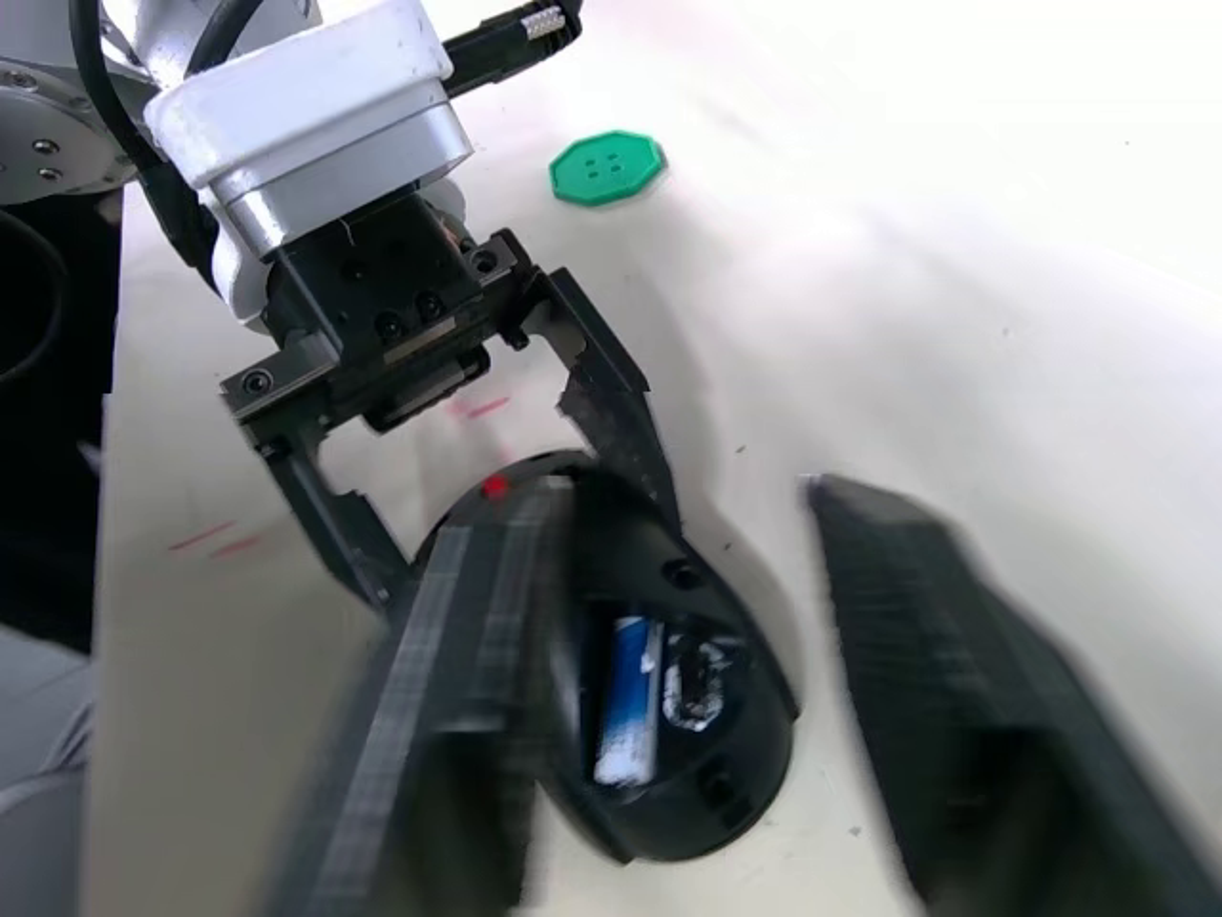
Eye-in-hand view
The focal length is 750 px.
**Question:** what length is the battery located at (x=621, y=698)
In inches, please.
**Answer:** 1.3 in

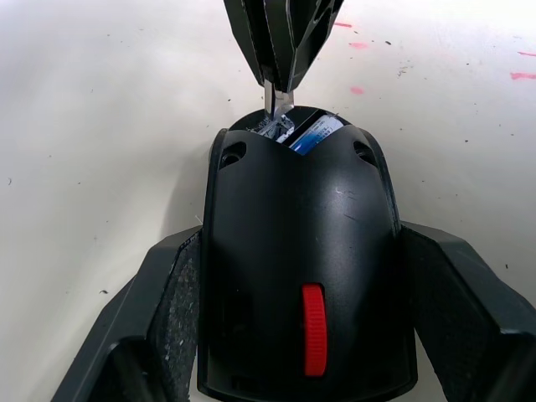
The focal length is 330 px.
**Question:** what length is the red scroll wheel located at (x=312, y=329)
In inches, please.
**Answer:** 0.8 in

